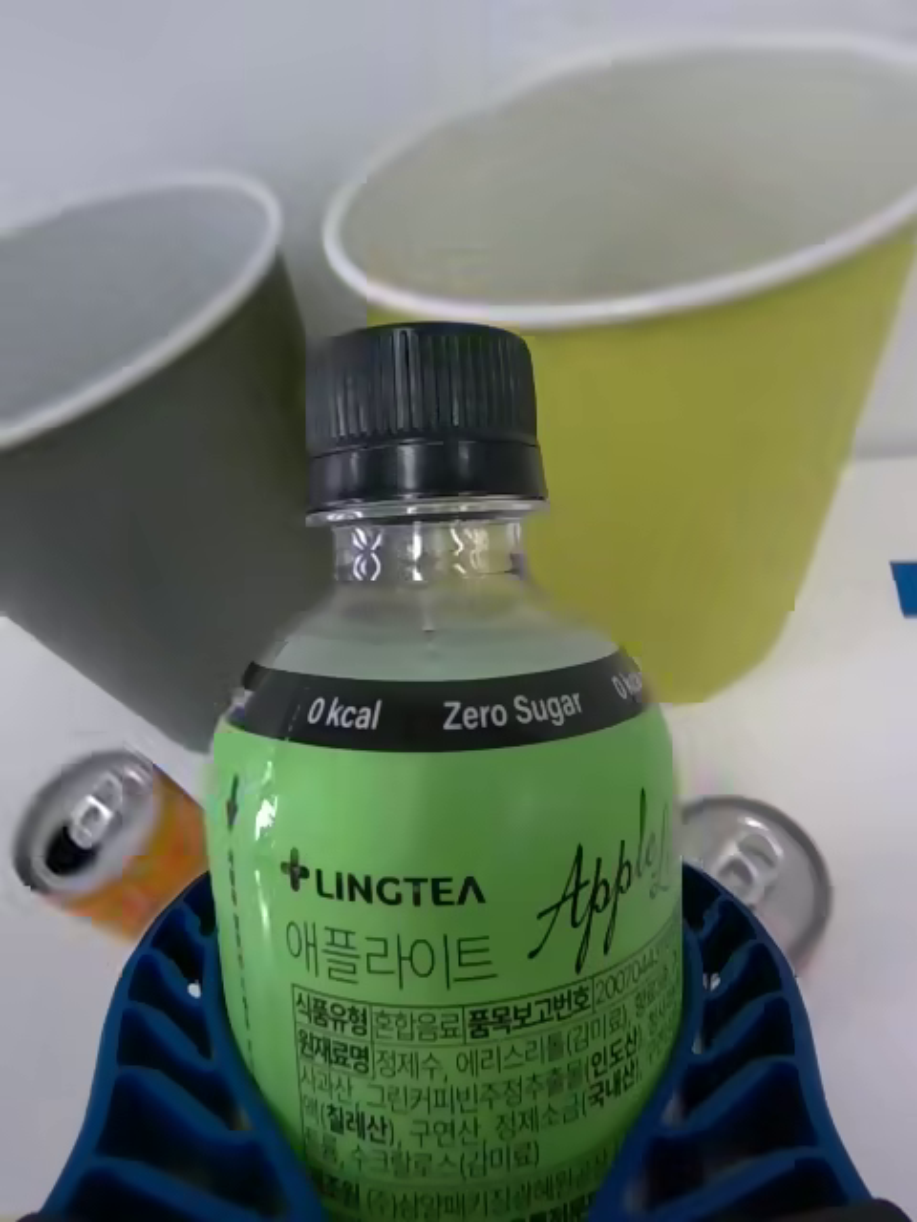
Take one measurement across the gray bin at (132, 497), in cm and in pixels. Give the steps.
Actual size: about 26.7 cm
Edges: (164, 186), (164, 732)
Size in pixels = 732 - 186 = 546 px
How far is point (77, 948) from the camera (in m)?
0.354
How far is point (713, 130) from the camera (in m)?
0.310
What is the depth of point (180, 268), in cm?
36.0
